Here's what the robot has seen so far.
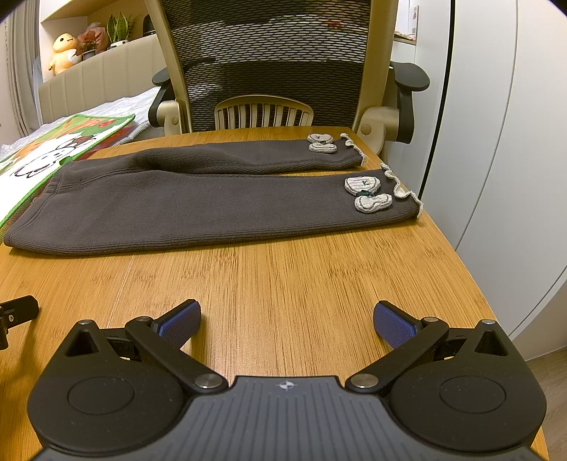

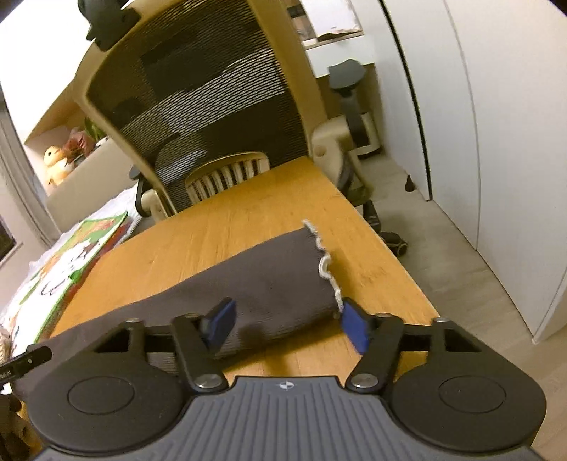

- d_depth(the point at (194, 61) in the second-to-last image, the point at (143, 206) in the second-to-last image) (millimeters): 188
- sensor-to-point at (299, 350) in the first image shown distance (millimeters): 136
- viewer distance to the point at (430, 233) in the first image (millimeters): 212
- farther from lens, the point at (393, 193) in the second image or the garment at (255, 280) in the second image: point at (393, 193) in the second image
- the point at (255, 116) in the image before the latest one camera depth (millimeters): 454
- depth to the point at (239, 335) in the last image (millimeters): 162
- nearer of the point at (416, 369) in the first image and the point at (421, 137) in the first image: point at (416, 369) in the first image
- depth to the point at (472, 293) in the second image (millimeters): 638
